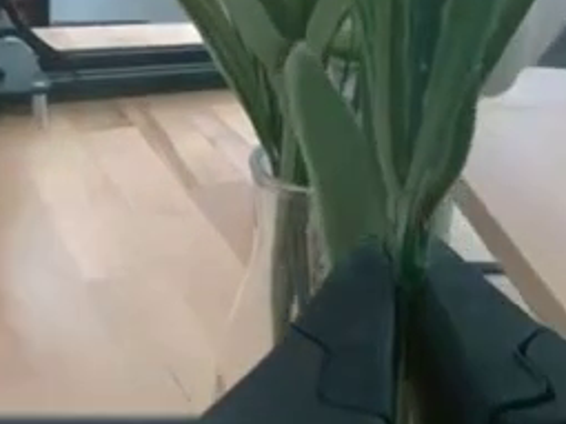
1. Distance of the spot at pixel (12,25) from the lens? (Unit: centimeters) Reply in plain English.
The distance from the camera to the spot at pixel (12,25) is 59.2 centimetres.
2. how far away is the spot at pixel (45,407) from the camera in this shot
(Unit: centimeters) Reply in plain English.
The distance from the camera to the spot at pixel (45,407) comes out to 34.6 centimetres.
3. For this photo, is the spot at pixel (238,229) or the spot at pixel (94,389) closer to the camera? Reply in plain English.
Measured from the camera, the closer of the spot at pixel (238,229) and the spot at pixel (94,389) is the spot at pixel (94,389).
